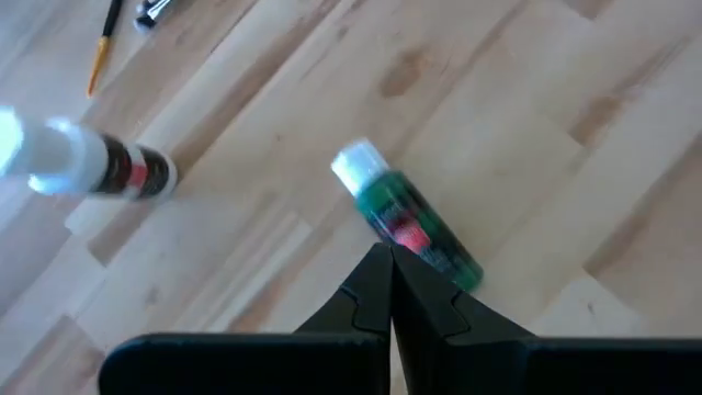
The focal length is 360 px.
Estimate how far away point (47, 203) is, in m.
0.240
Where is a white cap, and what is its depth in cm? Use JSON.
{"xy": [359, 165], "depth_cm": 19.5}
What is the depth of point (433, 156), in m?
0.221
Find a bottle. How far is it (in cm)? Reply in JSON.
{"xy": [71, 160], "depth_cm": 15.5}
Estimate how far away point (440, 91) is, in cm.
22.3
